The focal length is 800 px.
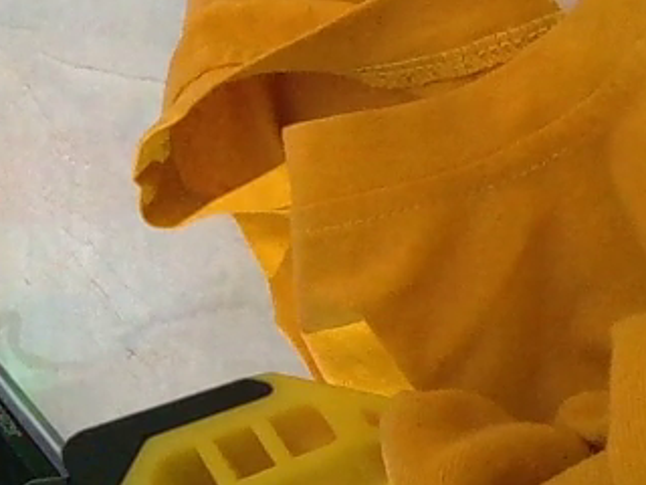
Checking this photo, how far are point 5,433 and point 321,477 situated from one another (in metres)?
0.301

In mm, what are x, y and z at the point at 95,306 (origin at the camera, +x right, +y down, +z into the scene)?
(-93, 27, 344)

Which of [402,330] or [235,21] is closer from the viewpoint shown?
[402,330]

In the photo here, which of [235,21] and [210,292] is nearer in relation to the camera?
[235,21]

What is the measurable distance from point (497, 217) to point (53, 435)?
0.284 meters

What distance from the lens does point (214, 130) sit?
0.246m

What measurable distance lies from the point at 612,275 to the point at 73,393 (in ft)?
0.891

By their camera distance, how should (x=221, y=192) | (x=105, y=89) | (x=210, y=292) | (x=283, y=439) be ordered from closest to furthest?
(x=283, y=439), (x=221, y=192), (x=210, y=292), (x=105, y=89)

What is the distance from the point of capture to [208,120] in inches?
9.62

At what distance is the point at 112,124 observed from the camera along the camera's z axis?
1.055ft

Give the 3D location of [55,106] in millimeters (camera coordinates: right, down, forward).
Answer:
(-110, -56, 351)

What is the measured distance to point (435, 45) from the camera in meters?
0.180

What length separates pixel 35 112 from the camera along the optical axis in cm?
36.3

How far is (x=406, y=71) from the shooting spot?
189 mm

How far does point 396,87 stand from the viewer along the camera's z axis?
19.6 centimetres

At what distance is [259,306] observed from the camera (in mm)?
270

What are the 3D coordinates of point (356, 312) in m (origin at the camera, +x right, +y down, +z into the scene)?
(0.007, 0.015, 0.170)

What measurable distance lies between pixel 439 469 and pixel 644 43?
0.084 metres

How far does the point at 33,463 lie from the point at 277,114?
239 millimetres

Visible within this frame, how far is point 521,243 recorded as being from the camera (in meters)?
0.169

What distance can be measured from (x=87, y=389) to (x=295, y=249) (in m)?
0.207

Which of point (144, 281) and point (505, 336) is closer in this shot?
point (505, 336)

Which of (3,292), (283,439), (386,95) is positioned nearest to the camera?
(283,439)
